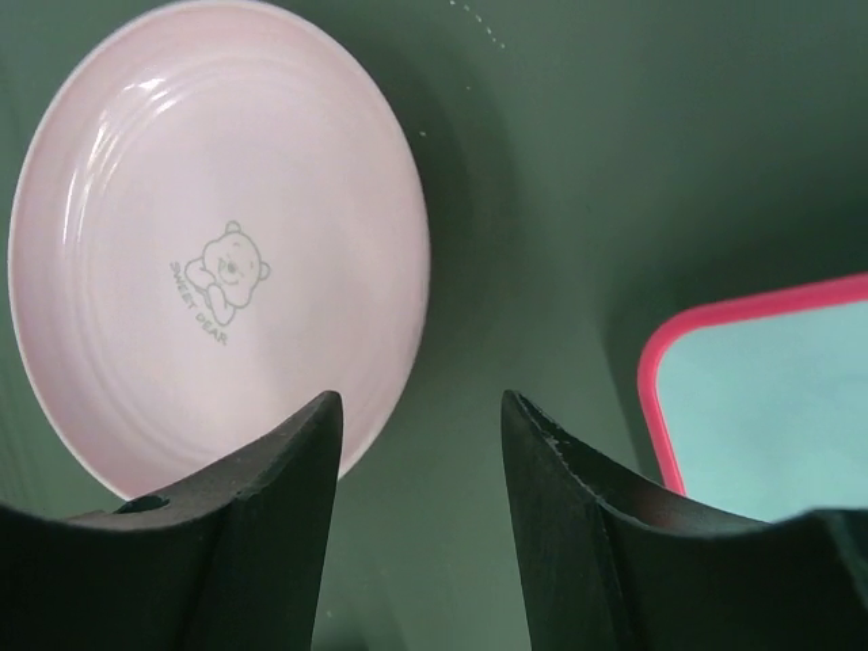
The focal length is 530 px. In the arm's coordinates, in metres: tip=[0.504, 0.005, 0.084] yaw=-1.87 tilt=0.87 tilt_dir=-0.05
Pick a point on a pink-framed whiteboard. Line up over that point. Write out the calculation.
Pink-framed whiteboard: at (760, 408)
Going straight down, the gripper lands at: (464, 376)
Offset right in the image: about 0.088 m
Offset up in the image: about 0.000 m
Image right, in the arm's axes = (cos(yaw), sin(yaw)) = (cos(-1.87), sin(-1.87)) = (-0.295, -0.956)
Image up, in the arm's axes = (-sin(yaw), cos(yaw)) = (0.956, -0.295)
Move = offset right * image right + offset up * image up = 0.088 * (-0.295, -0.956) + 0.000 * (0.956, -0.295) = (-0.026, -0.084) m
Goal = tip + move = (0.504, 0.005) + (-0.026, -0.084) = (0.478, -0.079) m
Distance to move = sqrt((-0.026)^2 + (-0.084)^2) = 0.088 m
Lined up before moving (within 0.02 m)? 0.088 >= 0.02, so no
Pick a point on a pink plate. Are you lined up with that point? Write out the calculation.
Pink plate: at (205, 244)
Going straight down, the gripper lands at: (464, 376)
Offset right in the image: about -0.108 m
Offset up in the image: about 0.052 m
Image right, in the arm's axes = (cos(yaw), sin(yaw)) = (cos(-1.87), sin(-1.87)) = (-0.295, -0.956)
Image up, in the arm's axes = (-sin(yaw), cos(yaw)) = (0.956, -0.295)
Move = offset right * image right + offset up * image up = -0.108 * (-0.295, -0.956) + 0.052 * (0.956, -0.295) = (0.082, 0.088) m
Goal = tip + move = (0.504, 0.005) + (0.082, 0.088) = (0.586, 0.093) m
Distance to move = sqrt(0.082^2 + 0.088^2) = 0.120 m
Lined up (within 0.02 m)? 0.120 >= 0.02, so no
